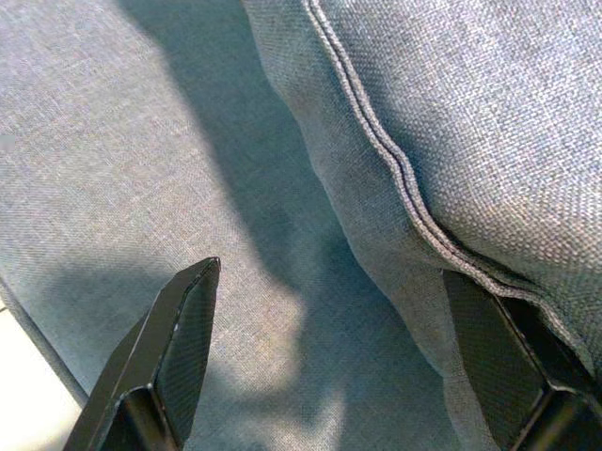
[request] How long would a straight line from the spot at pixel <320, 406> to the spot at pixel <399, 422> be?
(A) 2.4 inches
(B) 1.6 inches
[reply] B
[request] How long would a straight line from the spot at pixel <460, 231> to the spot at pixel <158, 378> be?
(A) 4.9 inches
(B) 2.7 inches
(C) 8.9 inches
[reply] B
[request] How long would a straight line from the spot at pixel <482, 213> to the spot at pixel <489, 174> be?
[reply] 0.3 inches
